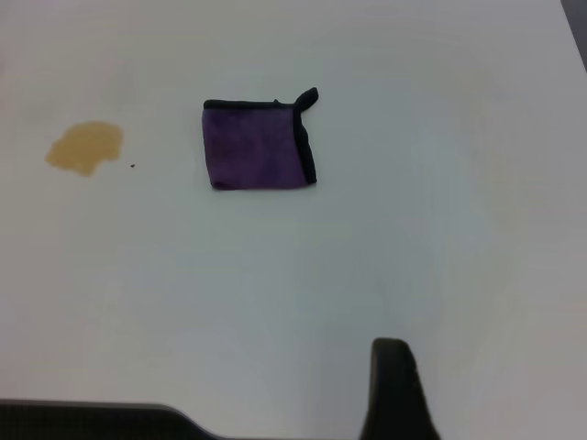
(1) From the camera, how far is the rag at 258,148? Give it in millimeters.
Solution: approx. 595 millimeters
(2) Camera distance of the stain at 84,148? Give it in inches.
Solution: approx. 23.8 inches
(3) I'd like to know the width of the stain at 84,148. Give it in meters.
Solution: approx. 0.071 meters
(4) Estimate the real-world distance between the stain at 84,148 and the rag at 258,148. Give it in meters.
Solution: approx. 0.187 meters
